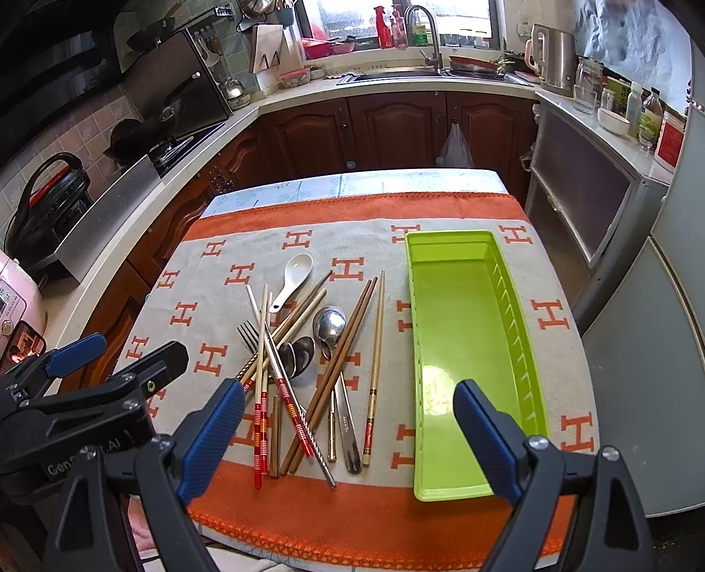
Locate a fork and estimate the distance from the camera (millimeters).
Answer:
(249, 334), 354 millimeters

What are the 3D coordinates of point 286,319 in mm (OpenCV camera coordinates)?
(-81, 41, 349)

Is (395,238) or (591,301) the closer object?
(395,238)

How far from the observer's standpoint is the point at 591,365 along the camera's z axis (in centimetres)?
58.7

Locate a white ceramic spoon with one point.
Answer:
(296, 272)

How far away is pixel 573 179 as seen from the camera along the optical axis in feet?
2.112

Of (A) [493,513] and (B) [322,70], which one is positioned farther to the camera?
(B) [322,70]

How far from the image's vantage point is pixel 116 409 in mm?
70

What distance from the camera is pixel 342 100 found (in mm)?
919

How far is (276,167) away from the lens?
3.815 feet

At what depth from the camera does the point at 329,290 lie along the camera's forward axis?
380 millimetres

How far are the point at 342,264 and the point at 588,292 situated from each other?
0.722 m

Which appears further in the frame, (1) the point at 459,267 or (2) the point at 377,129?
(2) the point at 377,129

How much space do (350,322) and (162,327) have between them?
31.3 cm

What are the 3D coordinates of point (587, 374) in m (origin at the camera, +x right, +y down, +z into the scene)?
(0.269, 0.095, 0.238)

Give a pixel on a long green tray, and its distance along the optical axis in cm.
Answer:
(456,335), 30.4 cm

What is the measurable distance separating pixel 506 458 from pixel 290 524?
0.790 ft

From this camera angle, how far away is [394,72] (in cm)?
106.9

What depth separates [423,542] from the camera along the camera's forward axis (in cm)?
17.1

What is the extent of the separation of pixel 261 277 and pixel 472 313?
0.300 metres
